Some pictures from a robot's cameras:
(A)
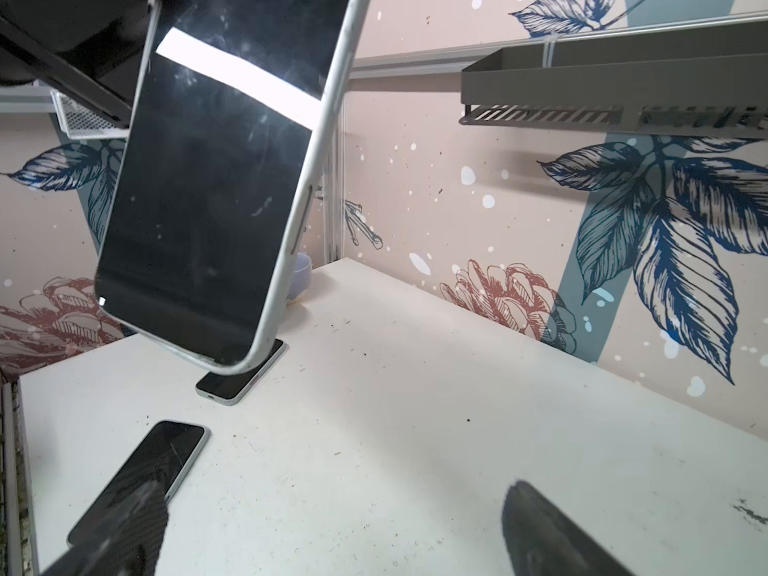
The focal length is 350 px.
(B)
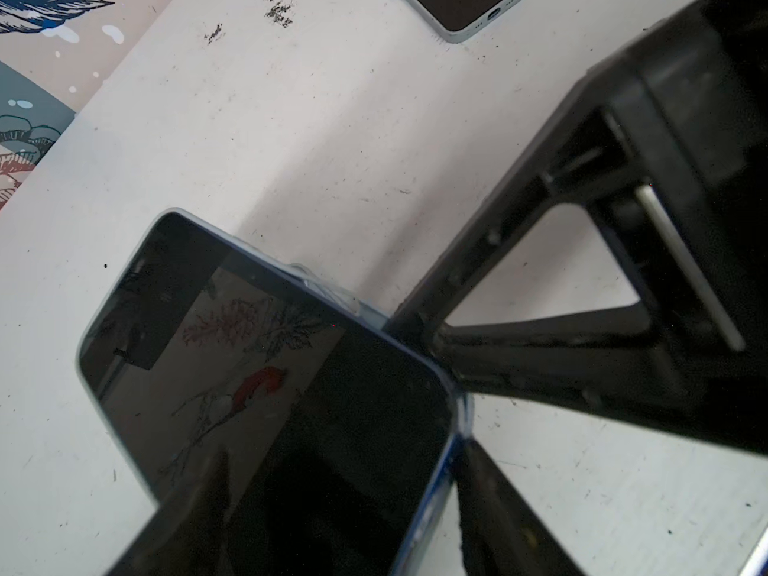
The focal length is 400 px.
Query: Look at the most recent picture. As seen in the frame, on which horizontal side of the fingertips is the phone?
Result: left
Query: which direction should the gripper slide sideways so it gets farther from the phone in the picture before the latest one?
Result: right
